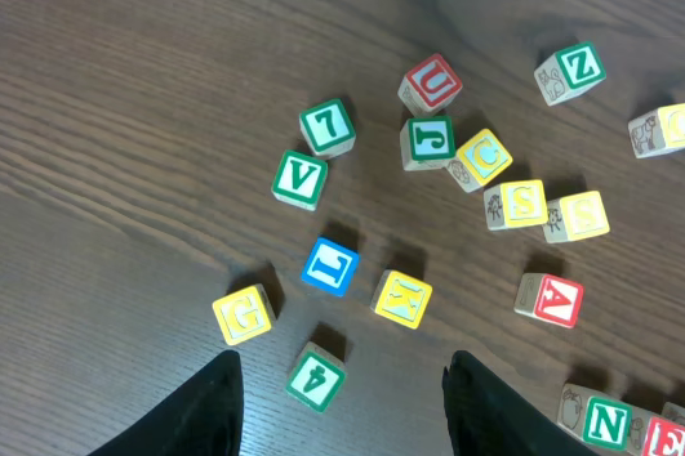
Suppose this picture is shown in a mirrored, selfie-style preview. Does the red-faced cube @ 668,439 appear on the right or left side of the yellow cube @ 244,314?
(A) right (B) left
(B)
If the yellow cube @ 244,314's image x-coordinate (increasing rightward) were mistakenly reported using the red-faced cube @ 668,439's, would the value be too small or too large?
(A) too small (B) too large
(B)
